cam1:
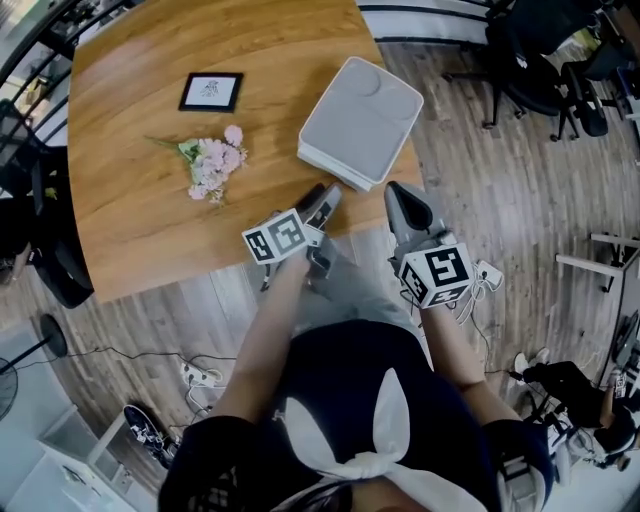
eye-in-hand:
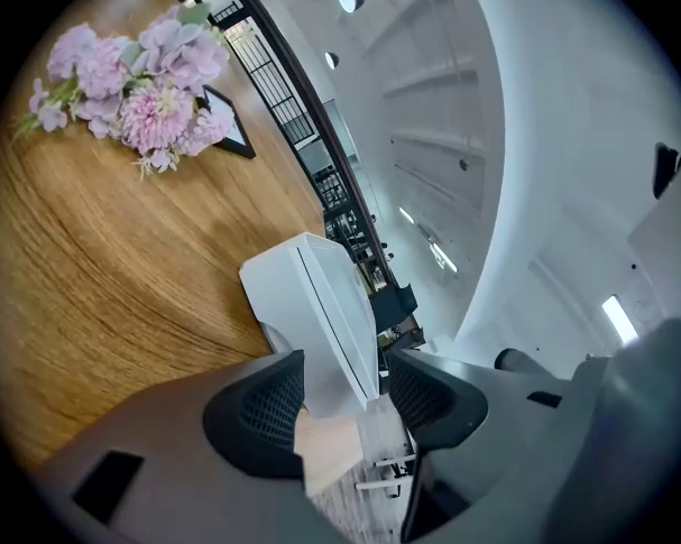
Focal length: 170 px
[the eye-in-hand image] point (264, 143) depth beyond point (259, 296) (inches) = 8.6
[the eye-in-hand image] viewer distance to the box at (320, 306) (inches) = 5.7
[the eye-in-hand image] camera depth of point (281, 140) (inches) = 21.7
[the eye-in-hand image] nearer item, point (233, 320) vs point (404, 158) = point (233, 320)
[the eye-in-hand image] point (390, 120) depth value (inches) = 144.3
